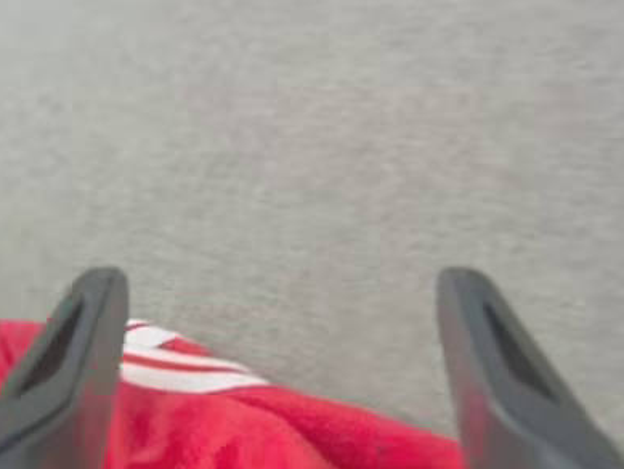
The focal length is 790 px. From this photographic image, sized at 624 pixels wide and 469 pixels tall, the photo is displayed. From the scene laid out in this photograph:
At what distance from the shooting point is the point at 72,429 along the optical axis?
8.0 cm

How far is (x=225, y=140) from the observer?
0.29m

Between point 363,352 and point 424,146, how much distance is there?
70 mm

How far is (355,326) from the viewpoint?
0.22m

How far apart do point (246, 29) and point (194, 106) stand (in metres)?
0.04

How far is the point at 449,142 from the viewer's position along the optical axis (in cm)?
24.3

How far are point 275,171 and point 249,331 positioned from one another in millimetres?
62

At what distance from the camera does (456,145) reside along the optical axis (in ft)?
0.79

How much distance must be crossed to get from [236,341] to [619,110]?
12.8cm

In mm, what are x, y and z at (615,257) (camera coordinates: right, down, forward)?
(75, 6, 197)

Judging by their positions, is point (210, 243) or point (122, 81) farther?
point (122, 81)

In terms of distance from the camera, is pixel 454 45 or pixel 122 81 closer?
pixel 454 45

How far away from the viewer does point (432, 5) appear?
0.936 feet

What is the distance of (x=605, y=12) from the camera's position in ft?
0.81

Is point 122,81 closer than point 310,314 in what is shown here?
No

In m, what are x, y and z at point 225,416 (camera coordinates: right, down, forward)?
(-0.020, 0.041, 0.175)

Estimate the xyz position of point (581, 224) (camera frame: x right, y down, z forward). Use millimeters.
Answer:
(70, -3, 206)

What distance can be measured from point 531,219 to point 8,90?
0.939 feet

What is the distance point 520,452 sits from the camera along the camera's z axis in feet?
0.26

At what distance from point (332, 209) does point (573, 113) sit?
0.249 ft

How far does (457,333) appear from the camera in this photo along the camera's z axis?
9.7 centimetres
